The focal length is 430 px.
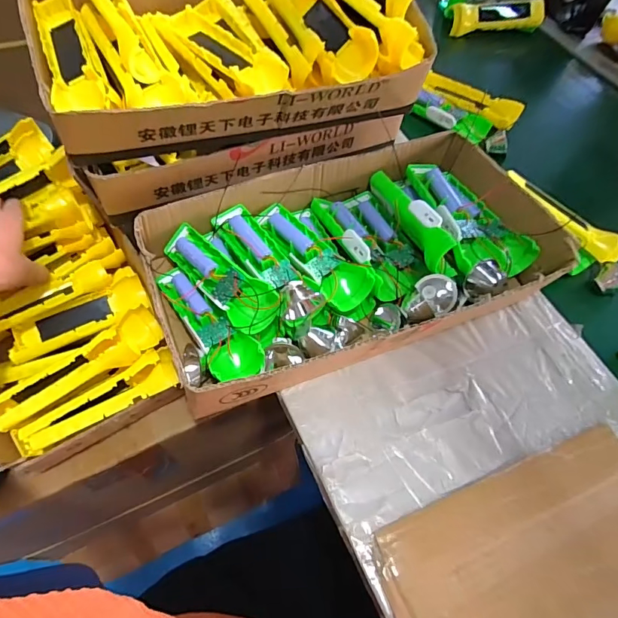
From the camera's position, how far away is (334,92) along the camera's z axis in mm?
472

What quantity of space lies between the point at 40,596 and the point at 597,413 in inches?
19.92

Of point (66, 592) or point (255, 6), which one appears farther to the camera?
point (255, 6)

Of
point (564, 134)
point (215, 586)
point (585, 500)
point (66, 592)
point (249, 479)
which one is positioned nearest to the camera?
point (66, 592)

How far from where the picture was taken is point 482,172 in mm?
551

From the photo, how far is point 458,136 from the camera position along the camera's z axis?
1.874 feet

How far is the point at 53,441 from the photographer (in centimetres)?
39.2

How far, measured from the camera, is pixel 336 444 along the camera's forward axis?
0.414 meters

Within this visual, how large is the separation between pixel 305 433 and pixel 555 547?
0.760ft

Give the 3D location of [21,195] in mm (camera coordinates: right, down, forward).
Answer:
(-366, -144, 505)

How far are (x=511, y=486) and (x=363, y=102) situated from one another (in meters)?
0.427

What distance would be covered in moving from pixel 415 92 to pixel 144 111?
312mm

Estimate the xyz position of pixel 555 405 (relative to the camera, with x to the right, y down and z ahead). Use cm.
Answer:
(24.6, 10.1, 46.8)

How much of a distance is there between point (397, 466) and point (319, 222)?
0.292 metres

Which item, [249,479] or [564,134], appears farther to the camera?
[564,134]

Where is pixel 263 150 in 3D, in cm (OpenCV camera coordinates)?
(-5.9, -19.2, 52.9)

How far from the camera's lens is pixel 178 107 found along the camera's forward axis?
0.420 metres

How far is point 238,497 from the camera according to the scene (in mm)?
1006

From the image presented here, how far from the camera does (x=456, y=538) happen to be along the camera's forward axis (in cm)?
37.7

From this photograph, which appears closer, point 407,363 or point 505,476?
point 505,476

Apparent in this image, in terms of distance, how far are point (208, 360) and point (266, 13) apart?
399 mm

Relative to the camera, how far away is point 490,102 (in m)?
0.739

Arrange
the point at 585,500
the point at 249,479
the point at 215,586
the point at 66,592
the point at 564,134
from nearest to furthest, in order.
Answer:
1. the point at 66,592
2. the point at 585,500
3. the point at 215,586
4. the point at 249,479
5. the point at 564,134
